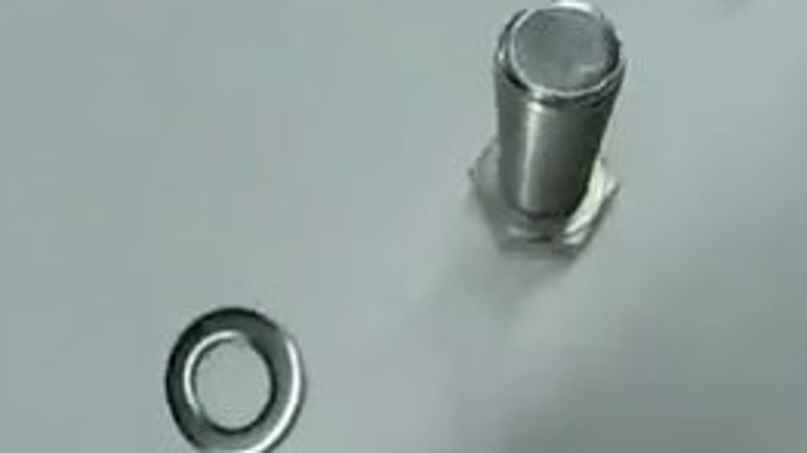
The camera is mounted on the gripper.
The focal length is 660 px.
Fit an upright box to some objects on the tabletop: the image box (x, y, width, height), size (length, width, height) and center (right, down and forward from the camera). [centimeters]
large silver bolt: [493, 0, 132, 222]; [2.2, 1.8, 6.9]; [2.8, -1.5, 12.6] cm

